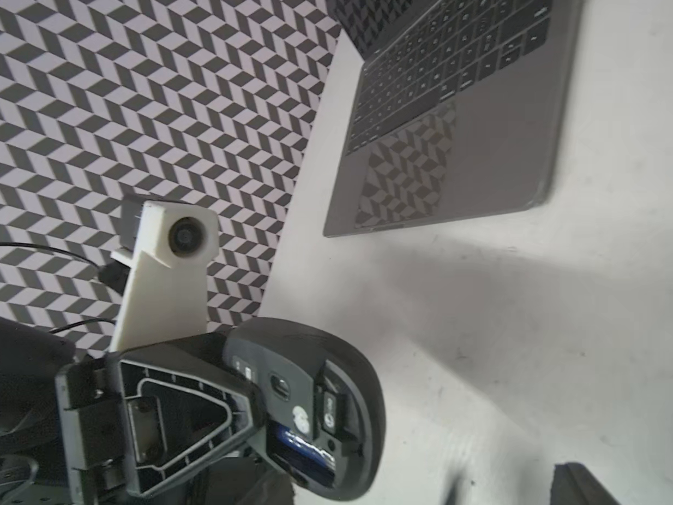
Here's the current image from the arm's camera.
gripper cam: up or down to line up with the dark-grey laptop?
Up
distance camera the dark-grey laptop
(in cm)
27.6 cm
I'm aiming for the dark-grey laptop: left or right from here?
Right
